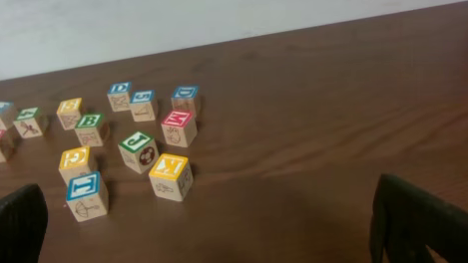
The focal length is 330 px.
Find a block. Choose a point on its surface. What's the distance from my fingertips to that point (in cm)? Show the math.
Where the fingertips would meet: at (201, 210), depth: about 9.5 cm
Block: at (171, 172), depth: about 30.1 cm
Forward = object depth - fingertip depth = 30.1 - 9.5 = 20.6 cm
Right of the fingertips: about -2.9 cm
Down from the fingertips: about 4.0 cm
Distance = sqrt(forward^2 + right^2 + down^2) = sqrt(20.6^2 + (-2.9)^2 + 4.0^2) = 21.2 cm
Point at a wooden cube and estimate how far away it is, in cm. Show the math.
Location: (87, 197)
Opposite edges: (81, 176), (93, 217)
Span in pixels = sqrt((93 - 81)^2 + (217 - 176)^2) = 43 px
True span: about 4.0 cm
Depth = focal length * true span / span in pixels = 330 * 4.0 / 43 = 30.7 cm
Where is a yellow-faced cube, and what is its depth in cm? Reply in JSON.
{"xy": [78, 163], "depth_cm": 33.2}
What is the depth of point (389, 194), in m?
0.085
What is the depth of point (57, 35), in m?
0.594
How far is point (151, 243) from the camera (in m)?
0.276
